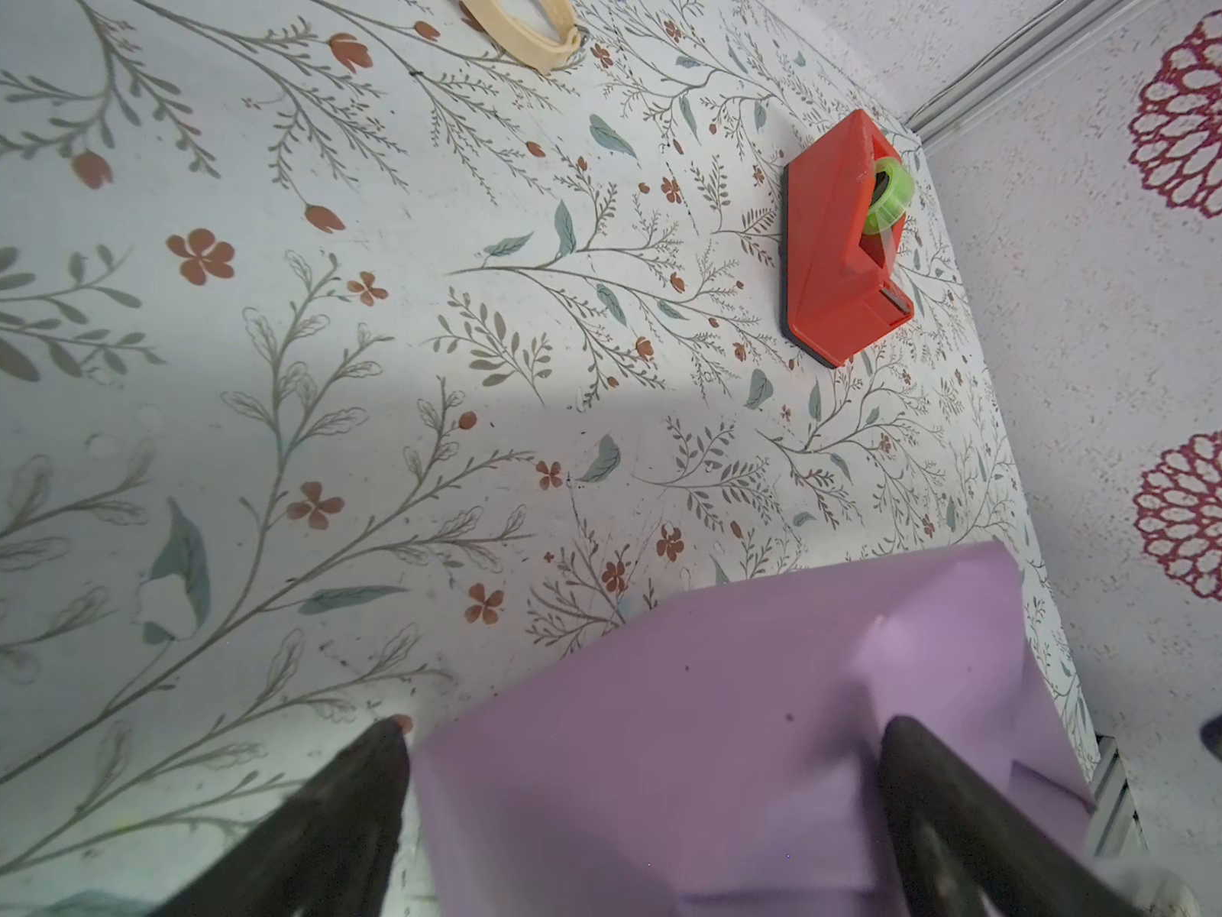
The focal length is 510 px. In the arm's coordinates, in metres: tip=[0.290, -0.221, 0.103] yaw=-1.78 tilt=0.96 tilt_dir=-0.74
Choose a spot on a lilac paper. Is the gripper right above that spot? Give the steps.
Lilac paper: pixel (663, 781)
Going straight down, the gripper lands at: (643, 750)
Error right in the image: about -0.005 m (as if seen from straight overhead; perspective puts the point's pixel right of the landing spot)
Error up in the image: about -0.002 m
Image right, in the arm's axes = (cos(yaw), sin(yaw)) = (cos(-1.78), sin(-1.78)) = (-0.208, -0.978)
Image up, in the arm's axes = (-sin(yaw), cos(yaw)) = (0.978, -0.208)
Move = error right * image right + error up * image up = -0.005 * (-0.208, -0.978) + (-0.002) * (0.978, -0.208) = (-0.001, 0.005) m
Target = tip + move = (0.290, -0.221) + (-0.001, 0.005) = (0.289, -0.216) m
Length of the move = sqrt((-0.001)^2 + 0.005^2) = 0.005 m
Lined up (within 0.02 m)? 0.005 < 0.02, so yes
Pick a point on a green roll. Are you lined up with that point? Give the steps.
Green roll: pixel (892, 199)
Going straight down, the gripper lands at: (643, 750)
Error right in the image: about 0.231 m
Error up in the image: about 0.274 m
Image right, in the arm's axes = (cos(yaw), sin(yaw)) = (cos(-1.78), sin(-1.78)) = (-0.208, -0.978)
Image up, in the arm's axes = (-sin(yaw), cos(yaw)) = (0.978, -0.208)
Move = error right * image right + error up * image up = 0.231 * (-0.208, -0.978) + 0.274 * (0.978, -0.208) = (0.220, -0.283) m
Target = tip + move = (0.290, -0.221) + (0.220, -0.283) = (0.510, -0.504) m
Length of the move = sqrt(0.220^2 + (-0.283)^2) = 0.358 m
Lined up (within 0.02 m)? 0.358 >= 0.02, so no
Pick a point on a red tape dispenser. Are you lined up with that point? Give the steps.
Red tape dispenser: pixel (846, 183)
Going straight down, the gripper lands at: (643, 750)
Error right in the image: about 0.212 m
Error up in the image: about 0.289 m
Image right, in the arm's axes = (cos(yaw), sin(yaw)) = (cos(-1.78), sin(-1.78)) = (-0.208, -0.978)
Image up, in the arm's axes = (-sin(yaw), cos(yaw)) = (0.978, -0.208)
Move = error right * image right + error up * image up = 0.212 * (-0.208, -0.978) + 0.289 * (0.978, -0.208) = (0.239, -0.267) m
Target = tip + move = (0.290, -0.221) + (0.239, -0.267) = (0.529, -0.488) m
Length of the move = sqrt(0.239^2 + (-0.267)^2) = 0.358 m
Lined up (within 0.02 m)? 0.358 >= 0.02, so no
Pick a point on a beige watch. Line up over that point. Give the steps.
Beige watch: pixel (520, 40)
Going straight down, the gripper lands at: (643, 750)
Error right in the image: about -0.004 m
Error up in the image: about 0.271 m
Image right, in the arm's axes = (cos(yaw), sin(yaw)) = (cos(-1.78), sin(-1.78)) = (-0.208, -0.978)
Image up, in the arm's axes = (-sin(yaw), cos(yaw)) = (0.978, -0.208)
Move = error right * image right + error up * image up = -0.004 * (-0.208, -0.978) + 0.271 * (0.978, -0.208) = (0.266, -0.052) m
Target = tip + move = (0.290, -0.221) + (0.266, -0.052) = (0.556, -0.273) m
Length of the move = sqrt(0.266^2 + (-0.052)^2) = 0.271 m
Lined up before moving (within 0.02 m)? 0.271 >= 0.02, so no
